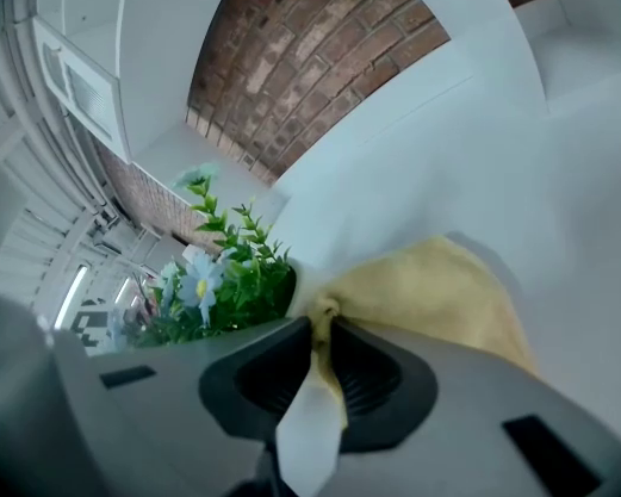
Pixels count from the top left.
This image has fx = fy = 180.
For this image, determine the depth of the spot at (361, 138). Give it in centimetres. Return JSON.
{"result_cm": 38.7}
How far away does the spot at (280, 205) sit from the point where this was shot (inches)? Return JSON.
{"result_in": 26.9}
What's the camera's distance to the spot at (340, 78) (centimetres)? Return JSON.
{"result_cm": 32.7}
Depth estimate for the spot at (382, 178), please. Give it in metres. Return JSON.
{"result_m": 0.296}
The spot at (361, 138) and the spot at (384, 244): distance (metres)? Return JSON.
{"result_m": 0.311}
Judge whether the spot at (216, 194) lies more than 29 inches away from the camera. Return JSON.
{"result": false}
